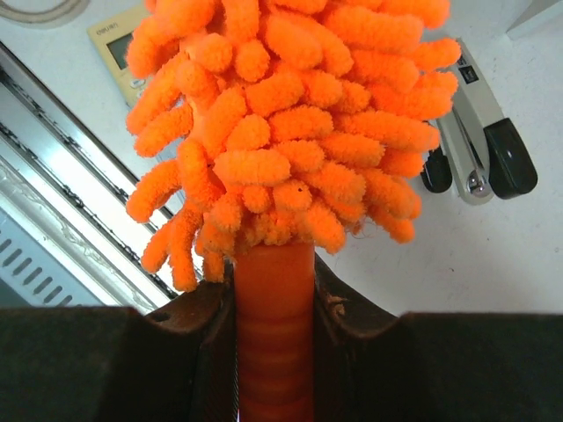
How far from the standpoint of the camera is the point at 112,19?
0.273m

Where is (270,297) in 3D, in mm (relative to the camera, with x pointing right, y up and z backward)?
(-3, -23, -95)

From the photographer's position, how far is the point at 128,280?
0.970ft

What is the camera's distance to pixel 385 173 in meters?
0.092

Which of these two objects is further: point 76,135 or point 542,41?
point 542,41

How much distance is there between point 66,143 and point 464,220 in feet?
1.203

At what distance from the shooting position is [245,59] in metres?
0.072

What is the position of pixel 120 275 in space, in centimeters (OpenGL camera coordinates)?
(-13.6, -5.2, -29.5)

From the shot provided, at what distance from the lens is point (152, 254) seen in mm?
96

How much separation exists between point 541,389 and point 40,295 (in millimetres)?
341

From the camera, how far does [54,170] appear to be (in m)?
0.285

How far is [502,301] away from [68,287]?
16.05 inches

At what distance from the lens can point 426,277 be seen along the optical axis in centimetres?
33.6

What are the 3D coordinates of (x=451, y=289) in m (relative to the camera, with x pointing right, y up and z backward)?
(0.168, -0.074, -0.341)

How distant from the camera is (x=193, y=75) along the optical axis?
0.075m

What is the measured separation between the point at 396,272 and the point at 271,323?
262mm

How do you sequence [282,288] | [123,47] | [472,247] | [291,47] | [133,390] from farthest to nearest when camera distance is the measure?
[472,247]
[123,47]
[282,288]
[291,47]
[133,390]

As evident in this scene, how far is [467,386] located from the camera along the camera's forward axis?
0.108 ft

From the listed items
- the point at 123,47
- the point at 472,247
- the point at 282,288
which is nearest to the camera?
the point at 282,288

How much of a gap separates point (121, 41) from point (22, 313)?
0.979 feet

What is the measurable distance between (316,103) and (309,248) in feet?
0.127

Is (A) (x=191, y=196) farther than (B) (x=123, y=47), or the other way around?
(B) (x=123, y=47)
